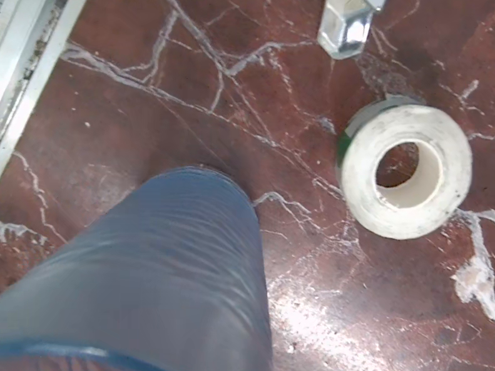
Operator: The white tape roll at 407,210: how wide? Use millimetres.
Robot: It measures about 55 millimetres.
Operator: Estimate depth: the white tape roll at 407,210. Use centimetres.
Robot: Looks like 17.9 centimetres.
